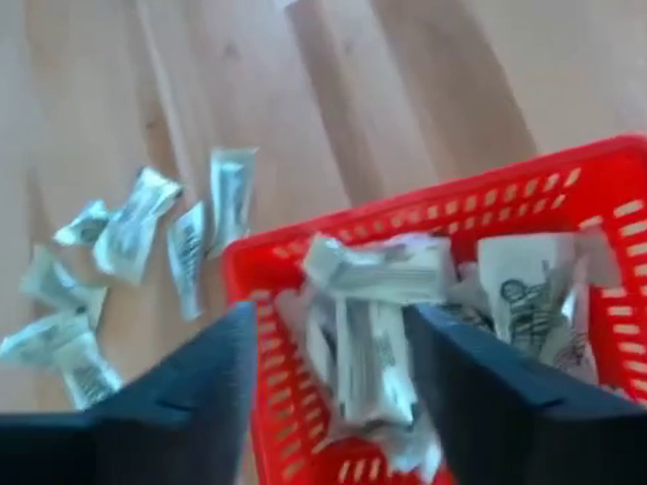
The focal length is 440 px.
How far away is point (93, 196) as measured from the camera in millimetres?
262

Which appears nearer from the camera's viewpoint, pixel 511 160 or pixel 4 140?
pixel 511 160

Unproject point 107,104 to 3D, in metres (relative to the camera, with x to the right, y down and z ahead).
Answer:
(-0.138, -0.088, 0.269)

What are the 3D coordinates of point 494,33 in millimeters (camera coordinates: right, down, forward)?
(81, -100, 214)

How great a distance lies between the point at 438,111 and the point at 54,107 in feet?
0.81

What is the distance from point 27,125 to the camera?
0.28m

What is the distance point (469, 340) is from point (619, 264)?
0.11 m

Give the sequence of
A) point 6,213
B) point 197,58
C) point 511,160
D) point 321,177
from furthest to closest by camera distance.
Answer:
point 6,213 → point 197,58 → point 321,177 → point 511,160

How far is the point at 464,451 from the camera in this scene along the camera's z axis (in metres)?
0.08

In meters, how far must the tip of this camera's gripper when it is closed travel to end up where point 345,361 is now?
0.07

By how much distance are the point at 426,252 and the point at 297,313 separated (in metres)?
0.06

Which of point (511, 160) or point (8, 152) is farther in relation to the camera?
point (8, 152)

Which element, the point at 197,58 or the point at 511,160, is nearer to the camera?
the point at 511,160

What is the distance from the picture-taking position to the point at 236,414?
0.08 meters

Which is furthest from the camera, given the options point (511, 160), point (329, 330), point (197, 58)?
point (197, 58)

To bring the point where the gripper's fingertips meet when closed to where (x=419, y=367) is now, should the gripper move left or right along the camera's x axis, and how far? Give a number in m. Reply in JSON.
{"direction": "right", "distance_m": 0.018}

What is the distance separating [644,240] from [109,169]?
0.27m

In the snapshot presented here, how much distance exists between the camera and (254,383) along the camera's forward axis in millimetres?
98

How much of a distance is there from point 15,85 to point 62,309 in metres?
0.17

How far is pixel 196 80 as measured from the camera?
0.25 meters

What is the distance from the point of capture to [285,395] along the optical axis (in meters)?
0.18

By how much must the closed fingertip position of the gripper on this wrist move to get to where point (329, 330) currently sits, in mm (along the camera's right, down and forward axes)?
(-1, 18, 74)

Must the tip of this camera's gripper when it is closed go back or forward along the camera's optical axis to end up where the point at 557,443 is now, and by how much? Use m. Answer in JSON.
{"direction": "back", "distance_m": 0.053}

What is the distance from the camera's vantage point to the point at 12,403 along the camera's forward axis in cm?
25.8

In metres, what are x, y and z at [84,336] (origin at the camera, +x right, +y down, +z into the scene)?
(-0.139, 0.054, 0.244)

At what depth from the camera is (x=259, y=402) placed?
0.541 feet

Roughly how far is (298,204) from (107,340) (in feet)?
0.45
